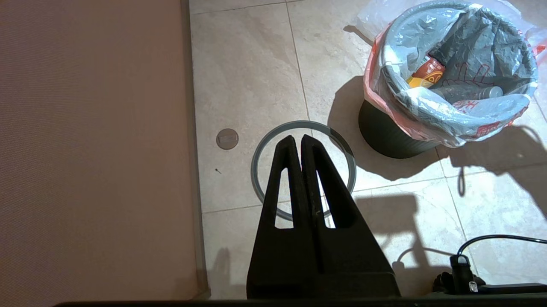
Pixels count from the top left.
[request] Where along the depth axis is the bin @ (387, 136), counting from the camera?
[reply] Maybe 61.9 centimeters.
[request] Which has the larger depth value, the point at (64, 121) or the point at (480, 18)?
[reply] The point at (480, 18) is the more distant one.
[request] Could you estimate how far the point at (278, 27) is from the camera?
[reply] Maybe 83.7 centimeters.
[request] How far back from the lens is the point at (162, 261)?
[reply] 43.9 centimeters.
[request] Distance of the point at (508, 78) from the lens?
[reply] Somewhere near 47.4 centimeters.
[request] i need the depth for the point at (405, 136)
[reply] I'd say 58.1 centimeters.
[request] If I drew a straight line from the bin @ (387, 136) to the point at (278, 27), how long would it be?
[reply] I get 47.3 centimeters.
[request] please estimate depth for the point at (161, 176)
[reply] 48.6 centimeters or so.
